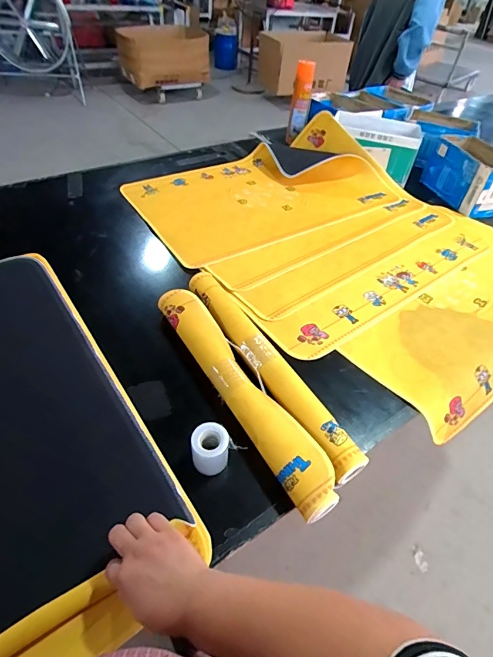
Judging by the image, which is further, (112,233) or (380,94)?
(380,94)

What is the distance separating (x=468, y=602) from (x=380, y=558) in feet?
0.951

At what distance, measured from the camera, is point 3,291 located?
0.853 metres

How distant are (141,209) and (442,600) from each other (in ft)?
5.165

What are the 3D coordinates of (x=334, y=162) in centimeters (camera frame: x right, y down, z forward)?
(29.7, -56.0, 126.9)

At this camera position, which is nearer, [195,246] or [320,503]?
[320,503]

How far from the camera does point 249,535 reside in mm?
528

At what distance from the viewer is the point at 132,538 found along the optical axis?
423 mm

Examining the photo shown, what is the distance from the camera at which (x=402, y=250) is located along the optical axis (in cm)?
103.7

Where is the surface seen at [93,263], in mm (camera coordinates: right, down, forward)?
(-365, -155, 892)

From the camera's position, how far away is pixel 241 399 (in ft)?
2.004

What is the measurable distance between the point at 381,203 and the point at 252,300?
65.0cm

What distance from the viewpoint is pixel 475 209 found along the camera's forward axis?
1.204 meters

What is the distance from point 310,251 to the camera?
1002 mm

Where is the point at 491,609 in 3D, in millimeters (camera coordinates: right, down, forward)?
(797, 914, 1222)

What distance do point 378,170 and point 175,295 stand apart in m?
0.905

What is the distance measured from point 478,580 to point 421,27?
7.924 ft

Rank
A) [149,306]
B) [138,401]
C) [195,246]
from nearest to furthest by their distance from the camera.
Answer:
1. [138,401]
2. [149,306]
3. [195,246]

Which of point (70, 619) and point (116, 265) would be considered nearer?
point (70, 619)

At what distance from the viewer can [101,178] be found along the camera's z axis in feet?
3.907

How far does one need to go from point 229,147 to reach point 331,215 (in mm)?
566

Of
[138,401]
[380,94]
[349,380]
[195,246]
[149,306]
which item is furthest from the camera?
[380,94]

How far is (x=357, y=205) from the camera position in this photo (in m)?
1.192
